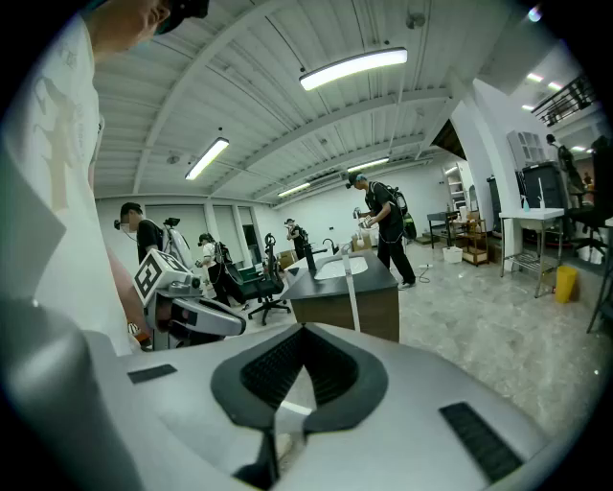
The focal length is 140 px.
What is the depth value of the point at (329, 190)?
15.3 ft
What's the as-the-crow-flies distance from the point at (236, 174) to the point at (413, 159)?
16.5 ft
what's the real distance the point at (329, 190) to the point at (330, 324)
15.6 ft
How much extra depth does the point at (205, 230) have over the point at (236, 174)?
1.8 ft
Please compute the straight-line distance between the point at (222, 352) and the point at (289, 123).
9.5 ft
Is the point at (330, 324) less than 1 ft out from the lens? (Y/N)
N
Which one is less deep in the scene, the point at (222, 352) or the point at (413, 159)?
the point at (222, 352)
Is the point at (289, 123) nearer than 10 ft to the camera or not? (Y/N)
Y
